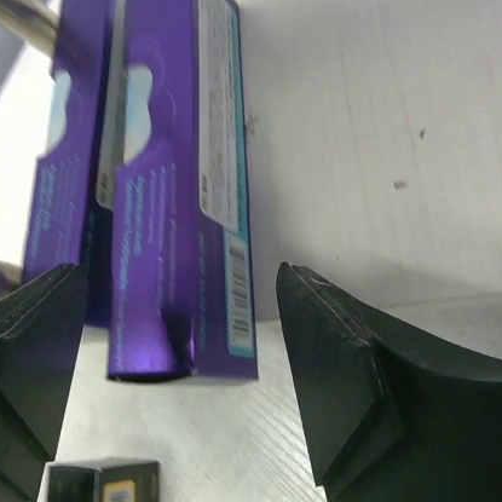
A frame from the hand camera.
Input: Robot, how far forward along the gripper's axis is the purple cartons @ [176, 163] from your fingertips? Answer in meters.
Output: Looks like 0.042 m.
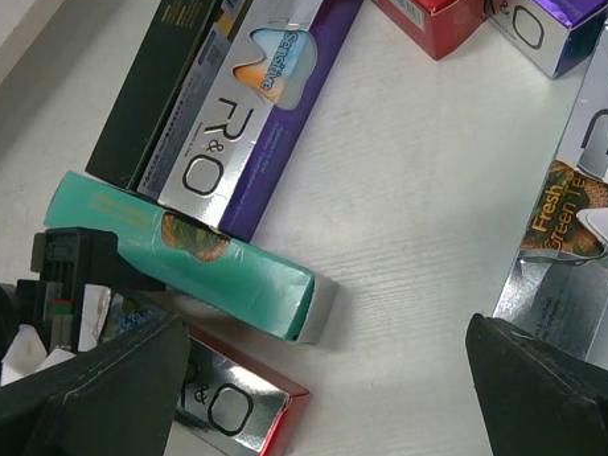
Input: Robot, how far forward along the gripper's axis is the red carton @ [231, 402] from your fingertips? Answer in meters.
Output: Looks like 0.037 m.
